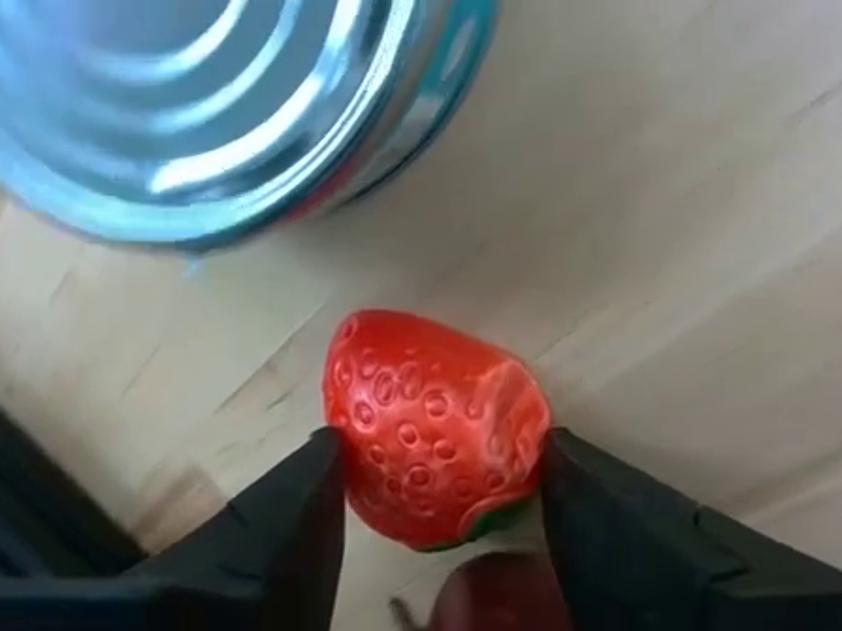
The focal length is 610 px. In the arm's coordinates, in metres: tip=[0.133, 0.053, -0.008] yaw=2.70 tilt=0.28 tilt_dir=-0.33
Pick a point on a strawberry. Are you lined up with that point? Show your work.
Strawberry: pixel (434, 453)
Where the gripper would land: (447, 451)
Error right in the image ≈ -0.001 m
Error up in the image ≈ 0.006 m
Image right, in the arm's axes = (cos(yaw), sin(yaw)) = (cos(2.70), sin(2.70)) = (-0.904, 0.427)
Image up, in the arm's axes = (-sin(yaw), cos(yaw)) = (-0.427, -0.904)
Move = error right × image right + error up × image up = -0.001 × (-0.904, 0.427) + 0.006 × (-0.427, -0.904) = (-0.002, -0.006) m
Goal = tip + move = (0.133, 0.053) + (-0.002, -0.006) = (0.131, 0.047) m
Length of the move = √((-0.002)² + (-0.006)²) = 0.006 m
Lined up (within 0.02 m)? 0.006 < 0.02, so yes
